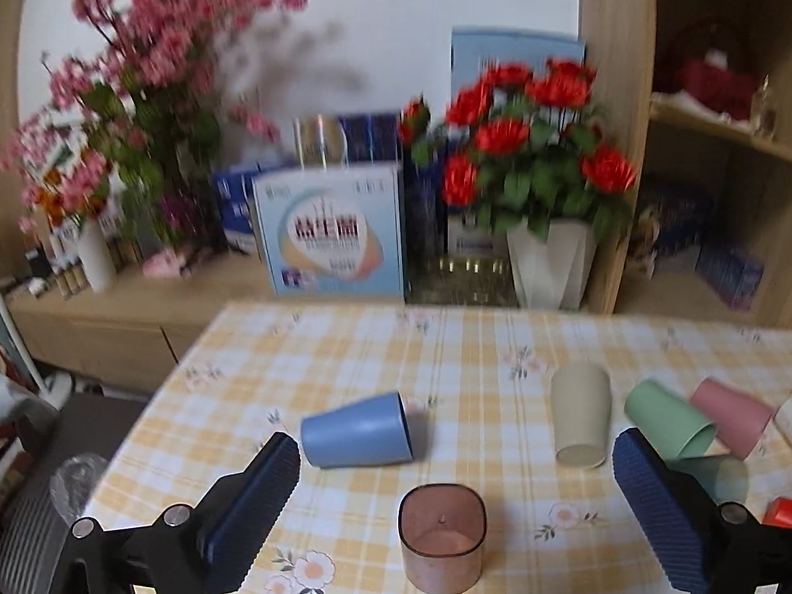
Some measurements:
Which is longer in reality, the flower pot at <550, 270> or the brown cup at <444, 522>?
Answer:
The flower pot
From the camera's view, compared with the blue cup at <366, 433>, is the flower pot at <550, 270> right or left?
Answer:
Right
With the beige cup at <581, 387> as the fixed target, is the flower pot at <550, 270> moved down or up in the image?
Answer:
Down
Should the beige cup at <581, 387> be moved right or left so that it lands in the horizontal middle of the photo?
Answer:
Left
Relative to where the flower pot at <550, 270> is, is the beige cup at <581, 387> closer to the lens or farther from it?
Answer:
Closer
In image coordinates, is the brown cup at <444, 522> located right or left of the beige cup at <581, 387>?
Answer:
Left
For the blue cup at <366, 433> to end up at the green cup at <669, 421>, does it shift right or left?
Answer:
Right
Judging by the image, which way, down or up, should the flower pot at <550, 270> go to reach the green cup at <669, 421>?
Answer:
Down
